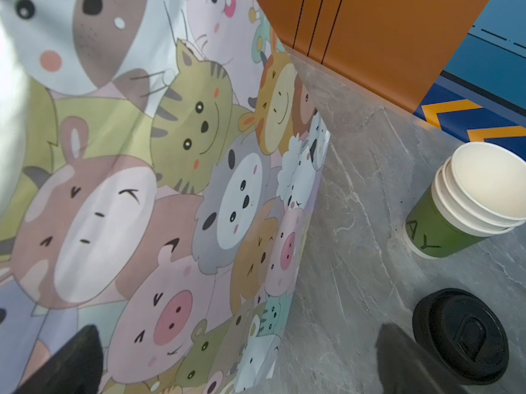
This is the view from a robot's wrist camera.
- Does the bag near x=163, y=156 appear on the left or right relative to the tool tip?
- Left, I think.
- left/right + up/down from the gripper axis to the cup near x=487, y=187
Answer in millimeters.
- Aligning the claw with the cup near x=487, y=187 in the end effector's frame takes 274 millimeters right and 92 millimeters down.
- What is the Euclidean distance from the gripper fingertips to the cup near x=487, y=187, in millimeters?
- Around 376 millimeters, I'd say.
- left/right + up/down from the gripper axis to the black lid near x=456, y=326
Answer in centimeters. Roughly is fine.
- Move 23 centimeters right and 21 centimeters down.
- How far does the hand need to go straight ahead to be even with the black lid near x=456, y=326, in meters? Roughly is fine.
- The black lid near x=456, y=326: 0.17 meters.
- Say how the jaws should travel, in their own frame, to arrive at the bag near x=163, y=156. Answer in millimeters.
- Move the gripper 34 millimeters left, 30 millimeters up and 59 millimeters forward.
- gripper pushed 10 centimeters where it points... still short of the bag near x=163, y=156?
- Nope.
